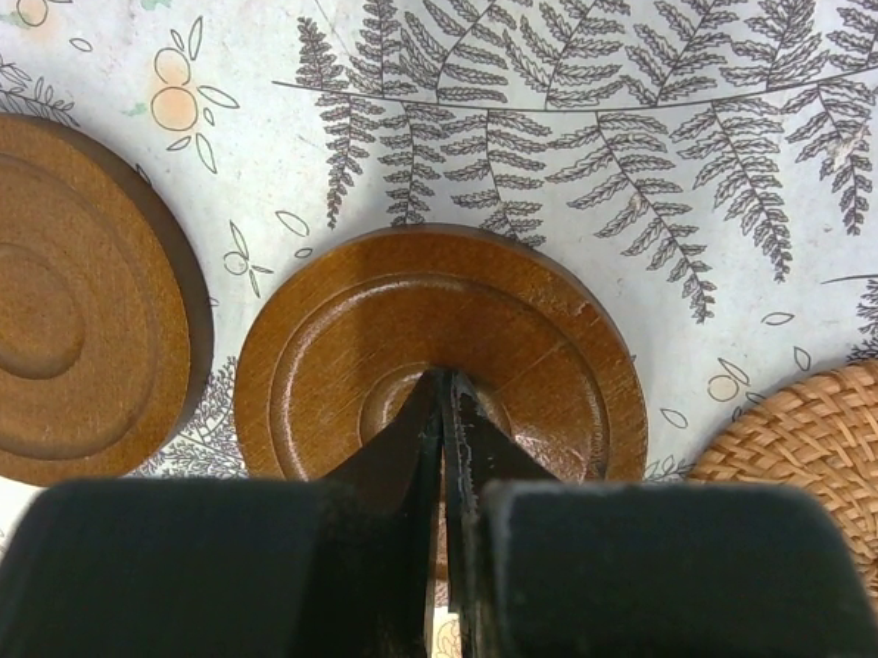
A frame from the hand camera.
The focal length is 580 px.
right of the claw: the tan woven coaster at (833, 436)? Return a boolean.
True
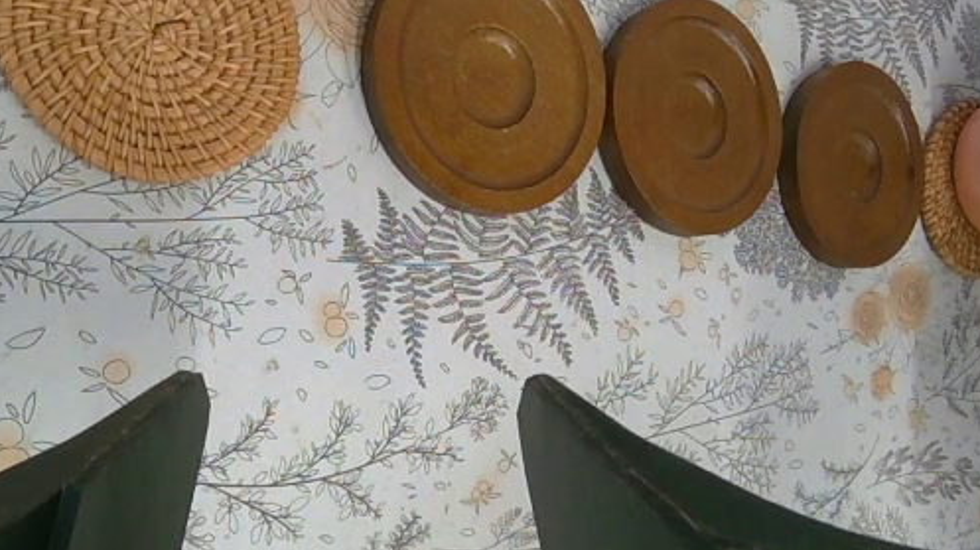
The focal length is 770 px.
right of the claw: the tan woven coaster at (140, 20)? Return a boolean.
False
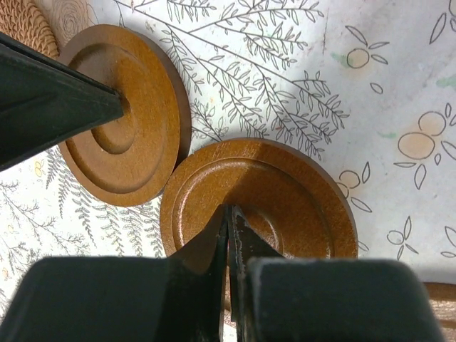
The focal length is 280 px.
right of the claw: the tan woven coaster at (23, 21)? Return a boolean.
False
